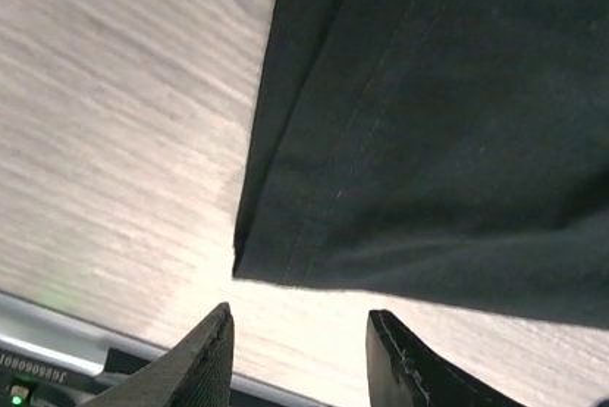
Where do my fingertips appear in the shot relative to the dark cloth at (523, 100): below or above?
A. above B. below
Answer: B. below
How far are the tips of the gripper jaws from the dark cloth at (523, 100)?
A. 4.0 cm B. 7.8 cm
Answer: B. 7.8 cm
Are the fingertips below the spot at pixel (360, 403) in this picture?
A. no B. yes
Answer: A. no
